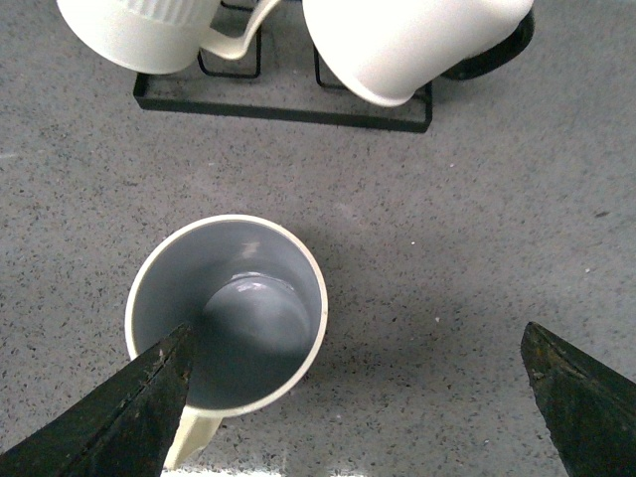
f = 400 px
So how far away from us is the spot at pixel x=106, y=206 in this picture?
27.4cm
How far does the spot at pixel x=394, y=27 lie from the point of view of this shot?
19.2cm
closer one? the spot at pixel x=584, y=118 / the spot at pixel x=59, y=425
the spot at pixel x=59, y=425
